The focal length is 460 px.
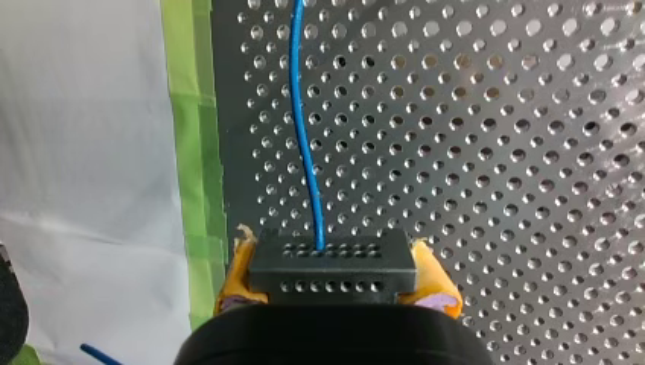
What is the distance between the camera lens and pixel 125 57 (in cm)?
36.7

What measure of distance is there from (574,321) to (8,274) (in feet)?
1.989

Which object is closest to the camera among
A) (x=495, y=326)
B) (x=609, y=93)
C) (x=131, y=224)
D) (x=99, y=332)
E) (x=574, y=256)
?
(x=609, y=93)

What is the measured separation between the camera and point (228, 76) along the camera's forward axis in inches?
13.49

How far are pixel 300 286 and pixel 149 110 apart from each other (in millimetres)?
318

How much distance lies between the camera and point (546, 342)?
352mm

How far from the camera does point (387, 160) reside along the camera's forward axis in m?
0.332

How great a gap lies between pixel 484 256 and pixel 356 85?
0.510ft

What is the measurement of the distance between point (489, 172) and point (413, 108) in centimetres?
6.8

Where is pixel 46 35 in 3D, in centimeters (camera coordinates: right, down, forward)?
(-23.3, -13.4, 38.5)

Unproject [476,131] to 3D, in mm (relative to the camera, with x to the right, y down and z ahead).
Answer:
(101, -42, 306)

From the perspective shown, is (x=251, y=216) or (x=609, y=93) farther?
(x=251, y=216)

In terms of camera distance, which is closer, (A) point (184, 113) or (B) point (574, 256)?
(B) point (574, 256)

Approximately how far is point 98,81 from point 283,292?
1.159 ft

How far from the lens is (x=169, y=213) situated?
0.414 m

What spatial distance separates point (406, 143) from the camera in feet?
1.058

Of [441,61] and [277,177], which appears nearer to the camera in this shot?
[441,61]

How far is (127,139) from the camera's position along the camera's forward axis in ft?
1.317

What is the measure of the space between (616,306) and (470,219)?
11.8 centimetres

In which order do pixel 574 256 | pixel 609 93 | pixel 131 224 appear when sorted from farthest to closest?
1. pixel 131 224
2. pixel 574 256
3. pixel 609 93

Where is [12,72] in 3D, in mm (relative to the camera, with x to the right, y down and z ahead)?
(-283, -112, 416)

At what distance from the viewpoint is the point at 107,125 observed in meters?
0.404

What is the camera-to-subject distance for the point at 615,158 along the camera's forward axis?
0.952 feet
